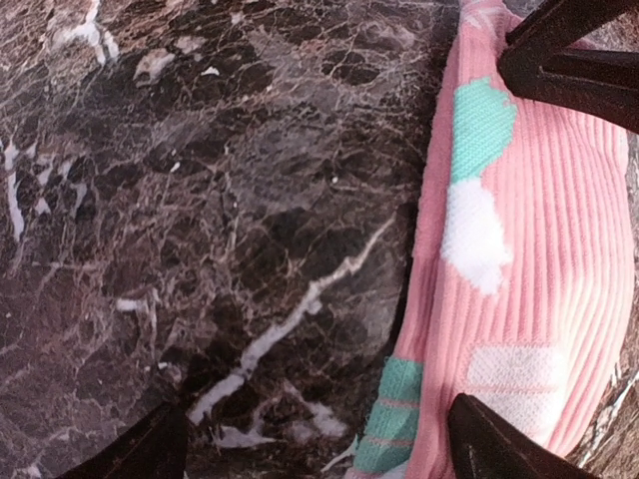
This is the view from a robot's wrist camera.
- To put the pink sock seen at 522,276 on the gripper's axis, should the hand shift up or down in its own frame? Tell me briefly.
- Move the gripper up.
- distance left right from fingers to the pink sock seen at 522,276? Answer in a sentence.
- Laterally, the pink sock seen at 522,276 lies away from the gripper tips by 6.4 centimetres right.
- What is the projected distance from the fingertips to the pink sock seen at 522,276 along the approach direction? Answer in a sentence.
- Moving straight along its axis, the tool tip reaches the level of the pink sock seen at 522,276 after 1.9 centimetres.
